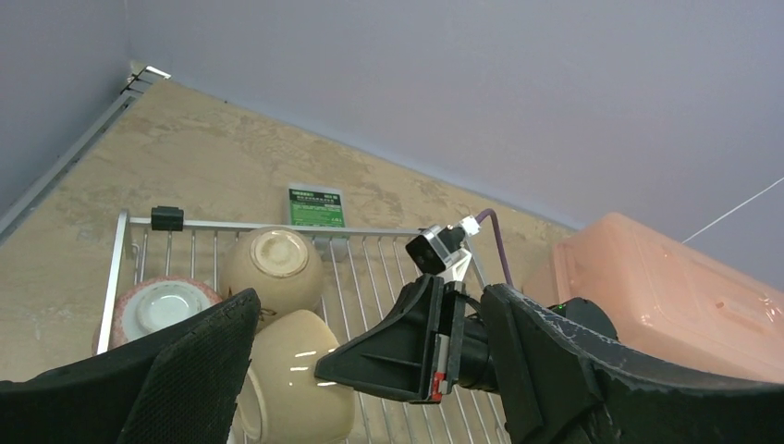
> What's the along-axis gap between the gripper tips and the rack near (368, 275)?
25.4 centimeters.
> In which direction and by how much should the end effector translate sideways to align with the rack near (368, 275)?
3.5 centimeters left.
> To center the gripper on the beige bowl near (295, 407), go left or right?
Left.
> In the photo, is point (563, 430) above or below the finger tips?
Below.
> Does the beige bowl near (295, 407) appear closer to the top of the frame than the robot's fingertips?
No.
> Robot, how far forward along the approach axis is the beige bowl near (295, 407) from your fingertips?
1.2 centimeters.
